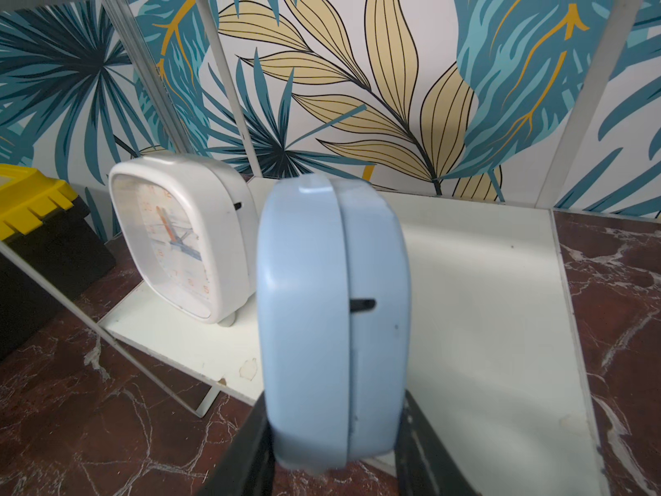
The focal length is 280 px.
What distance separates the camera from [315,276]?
0.224 ft

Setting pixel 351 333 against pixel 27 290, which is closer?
pixel 351 333

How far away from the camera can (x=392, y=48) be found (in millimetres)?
445

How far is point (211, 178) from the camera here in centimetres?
14.4

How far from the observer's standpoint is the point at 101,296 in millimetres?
466

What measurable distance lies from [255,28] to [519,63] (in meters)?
0.45

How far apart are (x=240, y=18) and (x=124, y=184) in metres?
0.50

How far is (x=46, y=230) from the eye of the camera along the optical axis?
15.96 inches

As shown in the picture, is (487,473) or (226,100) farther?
(226,100)

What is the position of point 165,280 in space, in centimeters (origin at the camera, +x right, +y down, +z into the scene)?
(-11.5, 2.1, 19.5)

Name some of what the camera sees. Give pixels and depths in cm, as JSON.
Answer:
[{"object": "light-blue square clock", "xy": [330, 301], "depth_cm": 6.8}, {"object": "white square clock", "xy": [183, 240], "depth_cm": 16.6}]

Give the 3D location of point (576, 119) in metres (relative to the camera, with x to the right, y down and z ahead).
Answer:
(0.159, -0.077, 0.177)

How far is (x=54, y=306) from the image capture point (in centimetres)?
44.3

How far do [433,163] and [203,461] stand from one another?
21.14 inches

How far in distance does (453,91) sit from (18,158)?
0.76 metres

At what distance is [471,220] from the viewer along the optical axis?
0.22 m

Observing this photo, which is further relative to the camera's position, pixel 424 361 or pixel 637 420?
pixel 637 420

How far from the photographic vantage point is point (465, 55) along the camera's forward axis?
41.4cm
